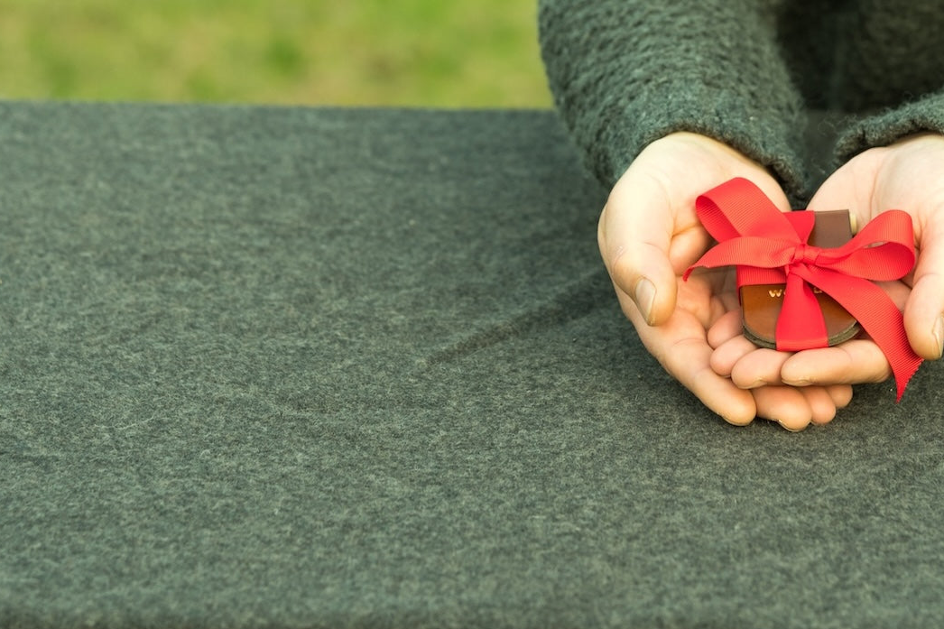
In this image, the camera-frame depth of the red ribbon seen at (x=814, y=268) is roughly 739 millimetres.
